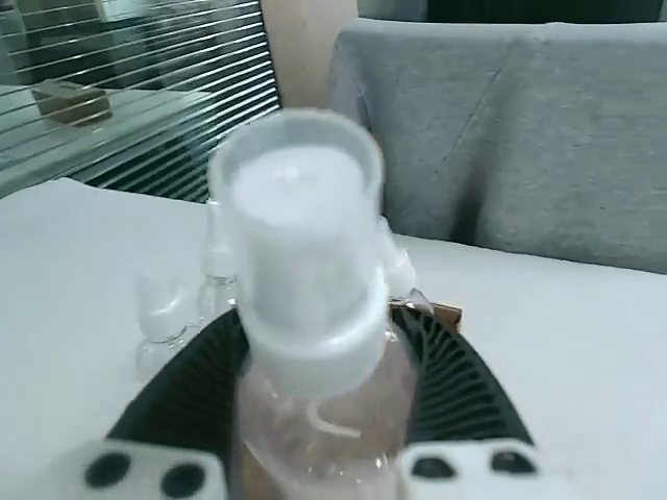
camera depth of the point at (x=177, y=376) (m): 0.089
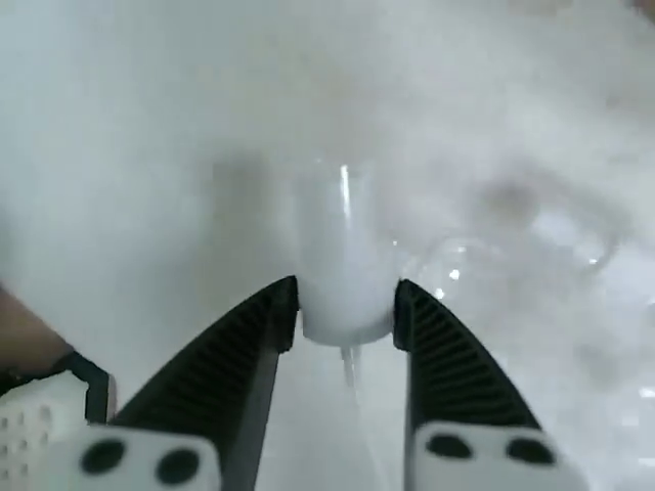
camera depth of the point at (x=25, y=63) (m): 0.145
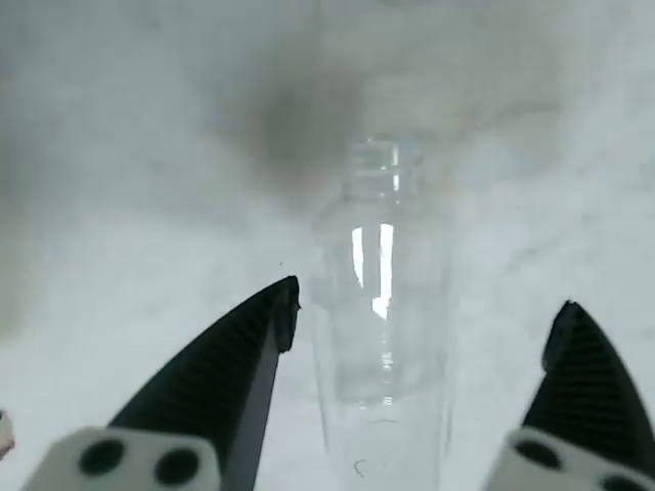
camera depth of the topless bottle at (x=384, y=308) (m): 0.162
